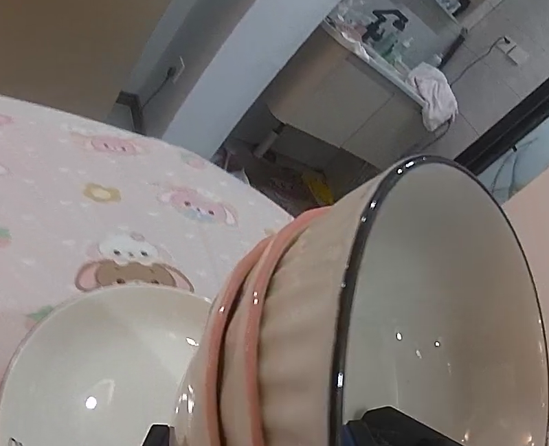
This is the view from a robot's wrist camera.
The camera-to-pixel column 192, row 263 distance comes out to 1 ft.
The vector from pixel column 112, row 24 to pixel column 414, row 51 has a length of 5 ft.
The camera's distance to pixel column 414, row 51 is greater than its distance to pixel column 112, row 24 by 3 ft.
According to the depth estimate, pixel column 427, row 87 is 6 ft from the camera.
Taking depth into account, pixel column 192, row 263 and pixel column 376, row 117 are 5 ft apart.
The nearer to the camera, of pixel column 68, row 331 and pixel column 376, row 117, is pixel column 68, row 331.
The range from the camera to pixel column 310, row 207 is 7 ft.
